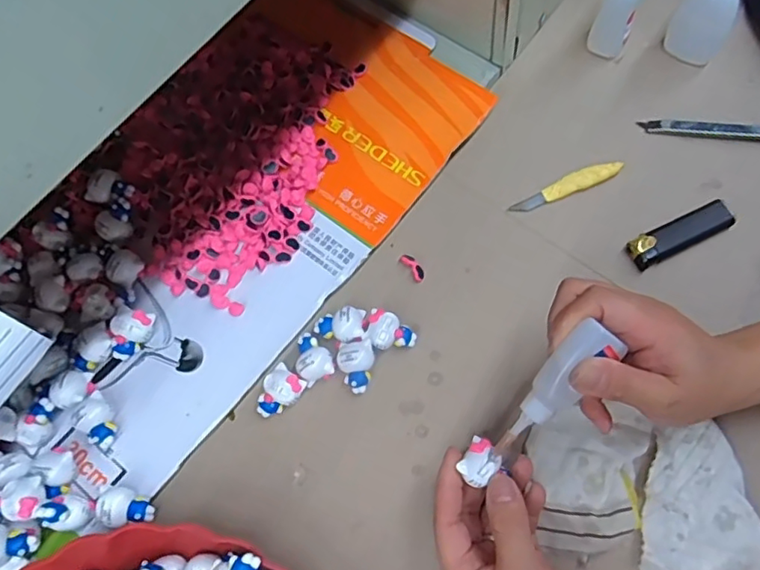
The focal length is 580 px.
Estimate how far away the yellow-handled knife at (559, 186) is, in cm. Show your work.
Edge pixels: (508, 209), (624, 164)
Physical span across the view ≈ 9.4 cm
Span in the image = √((624 − 508)² + (209 − 164)²) = 124 px
Depth = focal length × physical span / span in the image = 580 × 9.4 / 124 = 44.0 cm
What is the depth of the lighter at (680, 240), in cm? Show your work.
Edge pixels: (629, 258), (730, 211)
Physical span across the view ≈ 8.1 cm
Span in the image = √((730 − 629)² + (258 − 211)²) = 111 px
Depth = focal length × physical span / span in the image = 580 × 8.1 / 111 = 42.3 cm
